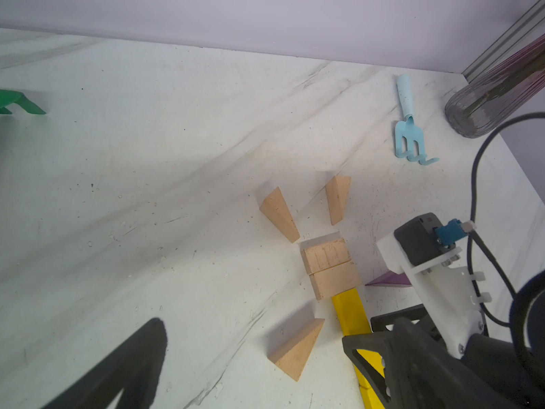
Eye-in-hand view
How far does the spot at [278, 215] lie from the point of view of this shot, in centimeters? The depth is 27.6 cm.
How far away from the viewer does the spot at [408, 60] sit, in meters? Around 0.532 m.
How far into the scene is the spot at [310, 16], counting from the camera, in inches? Somewhere near 15.8 in.
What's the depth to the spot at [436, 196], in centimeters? About 39.3 cm.
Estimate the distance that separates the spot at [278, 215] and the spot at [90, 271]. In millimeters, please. Somewhere around 195 mm.
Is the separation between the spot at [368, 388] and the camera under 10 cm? no
